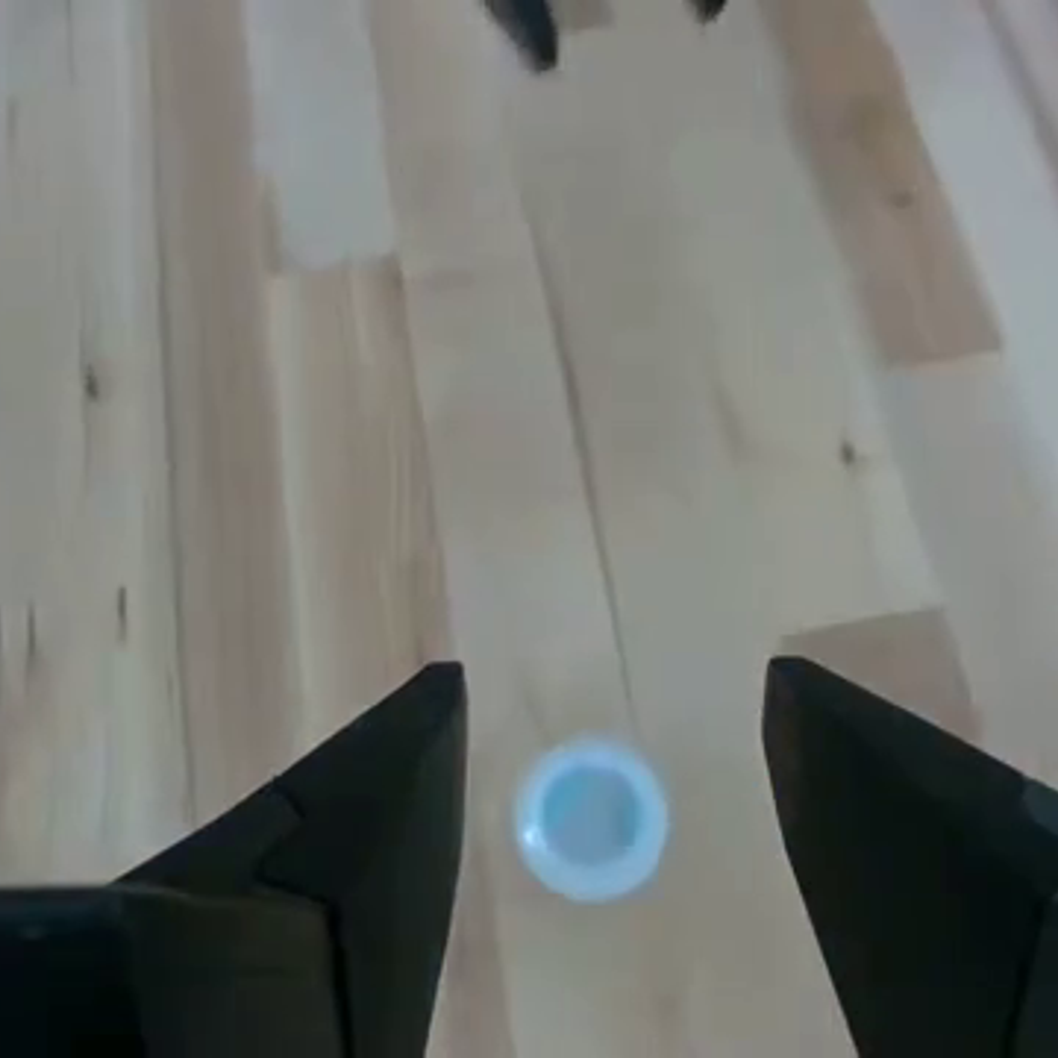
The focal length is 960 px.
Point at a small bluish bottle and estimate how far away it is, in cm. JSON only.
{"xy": [595, 818], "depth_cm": 19.0}
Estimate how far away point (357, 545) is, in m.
0.276
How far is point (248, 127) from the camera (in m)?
0.330
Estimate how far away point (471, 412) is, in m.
0.289
